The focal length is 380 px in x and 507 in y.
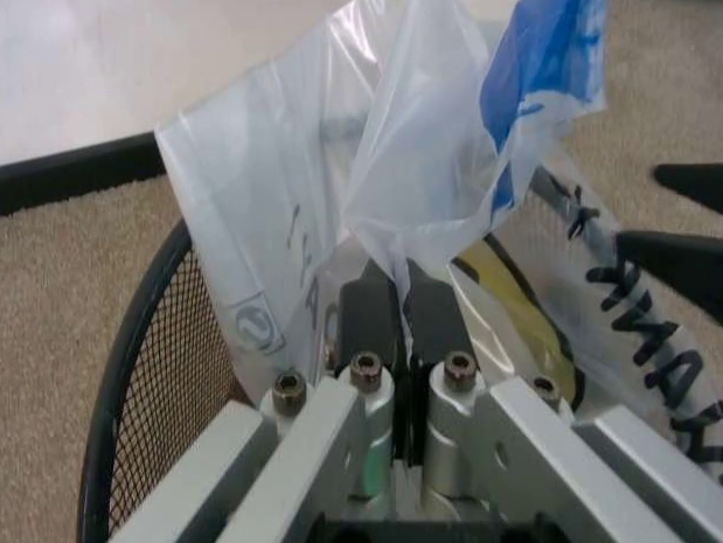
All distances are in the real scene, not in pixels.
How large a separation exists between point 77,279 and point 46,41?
18.3 cm

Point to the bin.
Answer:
(148,385)

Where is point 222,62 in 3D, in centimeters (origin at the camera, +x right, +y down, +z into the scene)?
(-14.6, -16.4, 39.3)

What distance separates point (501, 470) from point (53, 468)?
1.398 ft

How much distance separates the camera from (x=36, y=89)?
0.342 meters

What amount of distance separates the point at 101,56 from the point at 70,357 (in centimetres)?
22.5

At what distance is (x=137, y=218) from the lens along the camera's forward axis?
0.440 m

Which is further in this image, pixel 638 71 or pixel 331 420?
pixel 638 71

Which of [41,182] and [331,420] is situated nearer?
[331,420]

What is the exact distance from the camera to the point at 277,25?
0.388 m

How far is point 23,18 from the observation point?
11.88 inches

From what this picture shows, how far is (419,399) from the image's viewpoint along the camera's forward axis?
0.305ft

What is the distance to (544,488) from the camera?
0.214 ft

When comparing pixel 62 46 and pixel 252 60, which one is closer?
pixel 62 46

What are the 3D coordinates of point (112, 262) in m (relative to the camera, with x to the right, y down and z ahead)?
(-0.280, -0.008, 0.419)

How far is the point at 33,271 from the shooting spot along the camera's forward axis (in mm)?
404

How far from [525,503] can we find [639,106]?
0.739 meters

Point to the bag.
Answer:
[335, 258]

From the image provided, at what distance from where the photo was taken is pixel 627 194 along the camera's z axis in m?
0.555
